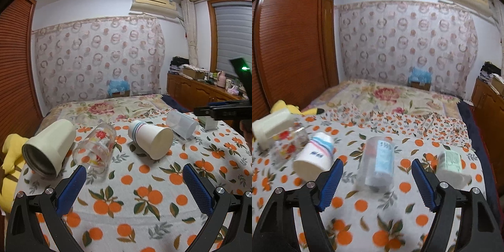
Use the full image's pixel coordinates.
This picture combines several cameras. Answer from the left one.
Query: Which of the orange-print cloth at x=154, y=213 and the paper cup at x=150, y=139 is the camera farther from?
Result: The paper cup
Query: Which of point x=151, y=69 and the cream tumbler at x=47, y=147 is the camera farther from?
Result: Point x=151, y=69
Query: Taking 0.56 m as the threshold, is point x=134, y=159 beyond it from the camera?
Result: No
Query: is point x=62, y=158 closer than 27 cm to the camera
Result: Yes
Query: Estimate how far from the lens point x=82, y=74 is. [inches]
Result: 71.5 in
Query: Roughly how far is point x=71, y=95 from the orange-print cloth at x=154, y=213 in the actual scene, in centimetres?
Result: 217.9 cm
